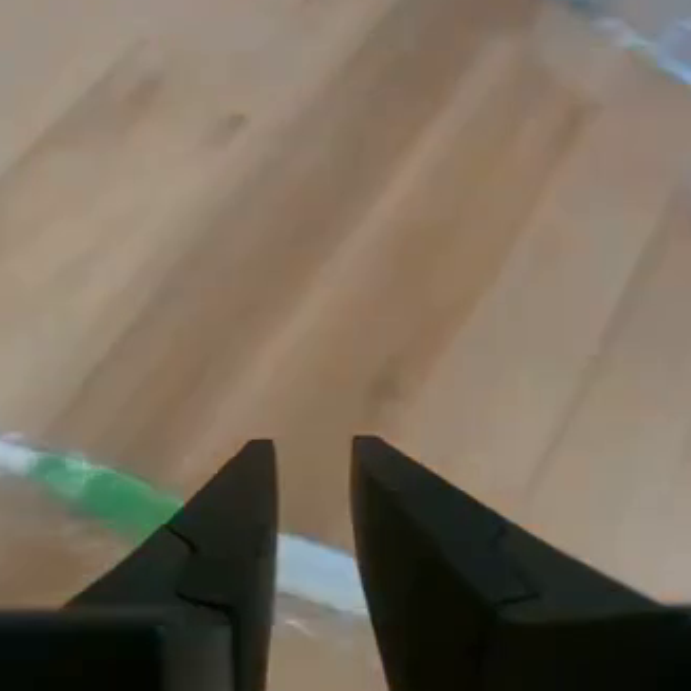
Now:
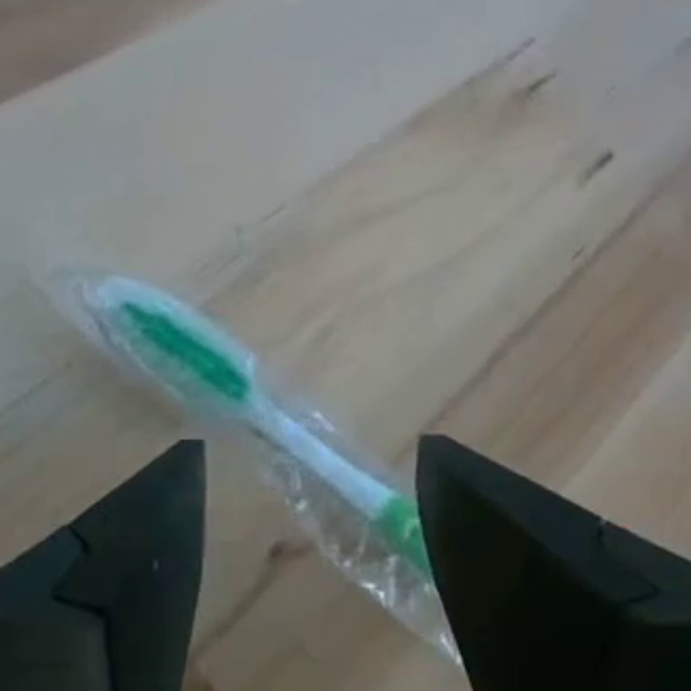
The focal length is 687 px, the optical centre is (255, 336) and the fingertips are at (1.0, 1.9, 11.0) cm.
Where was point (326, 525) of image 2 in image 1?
out of view
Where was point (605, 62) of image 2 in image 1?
[226, 34]
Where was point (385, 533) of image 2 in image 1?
[45, 487]
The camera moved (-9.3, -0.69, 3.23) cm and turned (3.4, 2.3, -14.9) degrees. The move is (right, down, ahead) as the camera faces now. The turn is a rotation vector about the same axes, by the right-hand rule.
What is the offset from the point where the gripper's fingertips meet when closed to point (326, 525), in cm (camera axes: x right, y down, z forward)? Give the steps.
Match in image 1: out of view, so can't triangulate
Depth by eye ~ 13.1 cm
Right of the camera = (x - centre x) * depth / focal length = (326 - 255) * 13.1 / 687 = 1.4 cm
Down from the camera = (y - centre y) * depth / focal length = (525 - 336) * 13.1 / 687 = 3.6 cm
From the fingertips = (right, down, depth) - fingertips = (1.4, 3.6, 13.1) - (1.0, 1.9, 11.0) = (0.4, 1.7, 2.1) cm
Between the fingers? no
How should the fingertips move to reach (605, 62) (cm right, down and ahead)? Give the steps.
Match in image 1: (226, 34)
Lens distortion: small
Without the rotation = (226, 34) rotated by (-3.4, -2.3, 14.9) degrees = (271, 80)
Shift in x = 271 - 605 = -334 px
Pixels from centre = 271 - 255 = 16 px
Depth = (focal length * move right - pixels from centre * move ahead) / shift = (687 * (-9.3) - 16 * 3.23) / (-334) = (-6389.1 - 51.68) / (-334) = -6440.78 / (-334) = 19.3 cm
Right of the camera = (x - centre x) * depth / focal length = (605 - 255) * 19.3 / 687 = 9.8 cm
Down from the camera = (y - centre y) * depth / focal length = (62 - 336) * 19.3 / 687 = -7.7 cm
From the fingertips = (right, down, depth) - fingertips = (9.8, -7.7, 19.3) - (1.0, 1.9, 11.0) = (8.8, -9.6, 8.3) cm
Between the fingers? no
